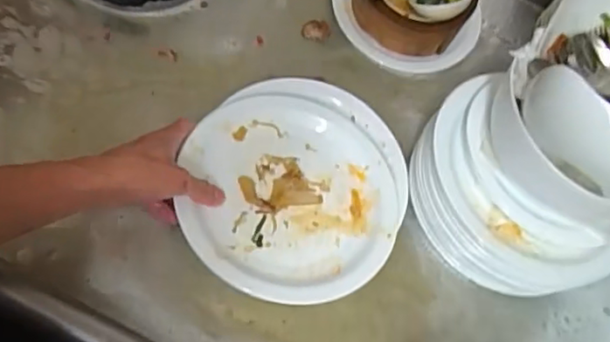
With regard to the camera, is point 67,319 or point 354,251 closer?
point 67,319

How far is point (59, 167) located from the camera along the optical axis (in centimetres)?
48.0

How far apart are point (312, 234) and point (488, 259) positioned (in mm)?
175

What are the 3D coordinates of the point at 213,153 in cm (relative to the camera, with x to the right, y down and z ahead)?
(-9.4, -1.8, 61.9)

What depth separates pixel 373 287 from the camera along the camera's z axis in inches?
24.58

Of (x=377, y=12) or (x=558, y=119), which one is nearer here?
(x=558, y=119)

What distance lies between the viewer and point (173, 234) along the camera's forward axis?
0.61 m

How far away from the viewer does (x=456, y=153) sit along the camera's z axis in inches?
23.77

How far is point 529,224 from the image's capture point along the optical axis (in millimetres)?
583

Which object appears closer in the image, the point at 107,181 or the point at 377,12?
the point at 107,181

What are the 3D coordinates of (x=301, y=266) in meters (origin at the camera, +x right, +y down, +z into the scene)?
(-0.004, 0.094, 0.591)

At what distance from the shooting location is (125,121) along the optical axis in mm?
657

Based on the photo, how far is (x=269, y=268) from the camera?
1.918 feet

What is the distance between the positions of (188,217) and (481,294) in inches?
12.49

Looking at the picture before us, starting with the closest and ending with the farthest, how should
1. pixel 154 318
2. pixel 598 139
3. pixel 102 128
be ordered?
pixel 598 139 → pixel 154 318 → pixel 102 128

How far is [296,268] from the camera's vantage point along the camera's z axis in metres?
0.59

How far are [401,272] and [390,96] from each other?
0.707ft

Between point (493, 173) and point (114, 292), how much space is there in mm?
383

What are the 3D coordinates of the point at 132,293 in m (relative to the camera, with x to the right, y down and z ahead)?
(-0.165, 0.117, 0.576)

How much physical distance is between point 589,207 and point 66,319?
0.48 metres

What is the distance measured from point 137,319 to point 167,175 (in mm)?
144

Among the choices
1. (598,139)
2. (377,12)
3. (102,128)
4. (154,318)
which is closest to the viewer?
(598,139)

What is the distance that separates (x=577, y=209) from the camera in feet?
1.89
